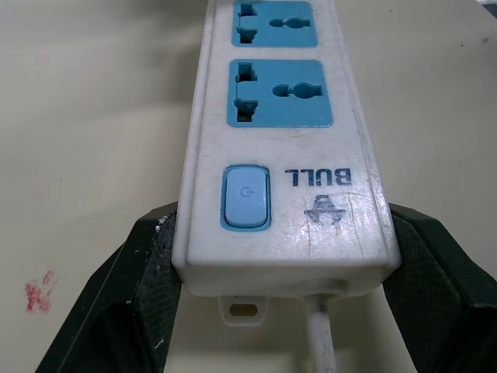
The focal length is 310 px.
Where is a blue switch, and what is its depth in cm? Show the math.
Position in the image: (246, 197)
Opposite edges: (222, 197), (269, 197)
Size in pixels = 269 - 222 = 47 px
True size: about 1.2 cm
Depth = focal length * true size / size in pixels = 310 * 1.2 / 47 = 7.9 cm
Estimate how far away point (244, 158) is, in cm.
8.5
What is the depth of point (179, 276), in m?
0.077
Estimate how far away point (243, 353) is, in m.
0.089
